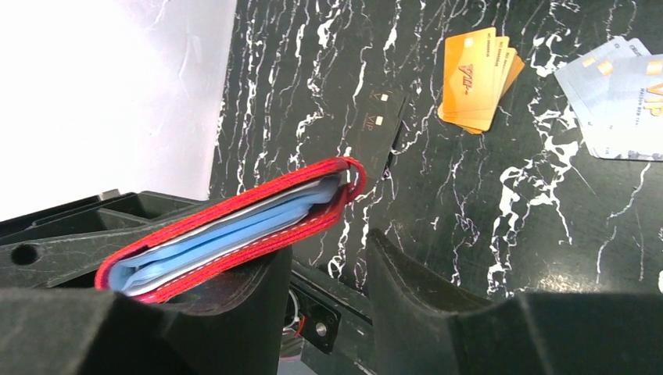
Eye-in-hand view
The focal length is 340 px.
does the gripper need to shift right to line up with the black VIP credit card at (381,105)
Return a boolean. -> True
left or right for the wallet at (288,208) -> Left.
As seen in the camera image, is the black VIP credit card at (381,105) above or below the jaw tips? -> Above.
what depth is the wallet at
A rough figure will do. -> 10 centimetres.
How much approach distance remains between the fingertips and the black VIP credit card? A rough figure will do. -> 29 centimetres.
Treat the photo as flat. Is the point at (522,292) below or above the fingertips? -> Below.
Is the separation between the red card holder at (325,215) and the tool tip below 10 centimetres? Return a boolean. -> True
